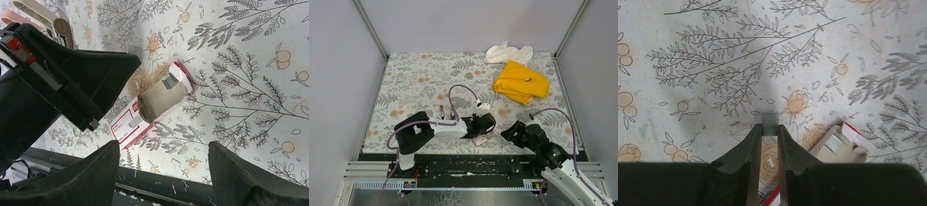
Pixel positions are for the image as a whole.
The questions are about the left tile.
1. side-to-side offset of the box seen at (150, 109) from fingertips
Measure in mm.
I need to move sideways to line up with the box seen at (150, 109), and the move is 15mm to the left.
2. Which way is the stapler seen at (39, 10) from the gripper, left or right?
Relative to my fingers, the stapler seen at (39, 10) is on my left.
3. If the gripper moves 100mm in the direction it points, is it still short of the stapler seen at (39, 10), or not? Yes or no?
Yes
4. Can you tell how far the box seen at (150, 109) is from the camera, in mm?
The camera is separated from the box seen at (150, 109) by 250mm.
